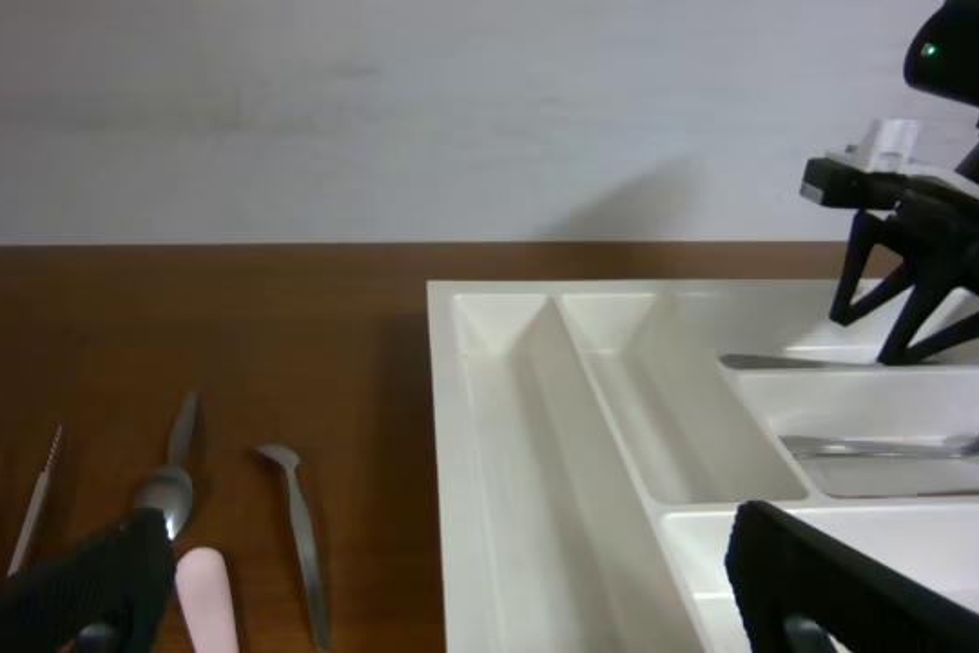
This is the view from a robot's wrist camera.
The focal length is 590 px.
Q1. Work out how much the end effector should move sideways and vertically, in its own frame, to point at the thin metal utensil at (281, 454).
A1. Left by 10 centimeters and down by 15 centimeters

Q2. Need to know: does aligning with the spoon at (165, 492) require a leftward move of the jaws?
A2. Yes

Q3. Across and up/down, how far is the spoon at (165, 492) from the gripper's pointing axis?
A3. Left by 15 centimeters and down by 14 centimeters

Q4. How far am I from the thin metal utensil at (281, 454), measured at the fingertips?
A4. Approximately 27 centimeters

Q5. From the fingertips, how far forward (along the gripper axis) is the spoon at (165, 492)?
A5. Approximately 17 centimeters

